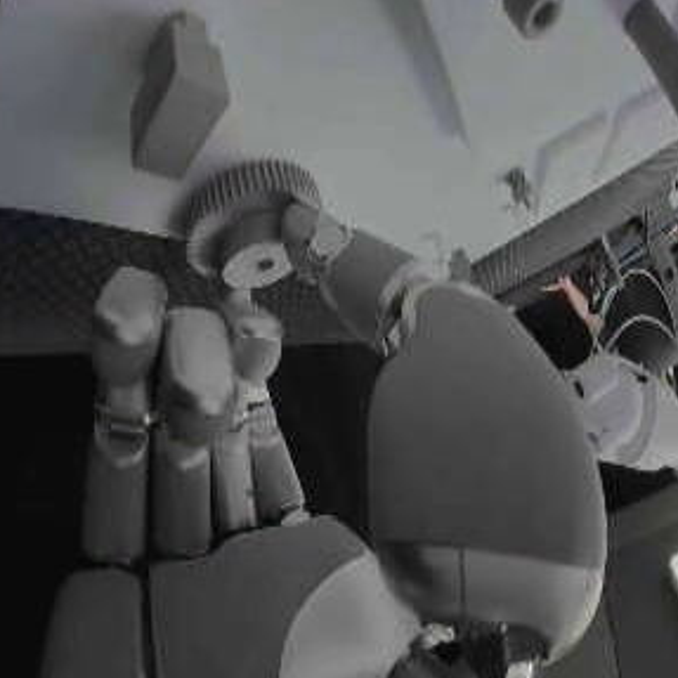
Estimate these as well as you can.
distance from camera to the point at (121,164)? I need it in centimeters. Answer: Approximately 7.7 centimeters
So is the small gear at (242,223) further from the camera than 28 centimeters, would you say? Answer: No
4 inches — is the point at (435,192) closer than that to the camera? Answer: No
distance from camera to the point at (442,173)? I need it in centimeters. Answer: Approximately 15.7 centimeters
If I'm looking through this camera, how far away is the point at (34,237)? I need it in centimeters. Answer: Approximately 8.3 centimeters
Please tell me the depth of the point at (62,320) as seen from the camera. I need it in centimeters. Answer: Approximately 13.4 centimeters
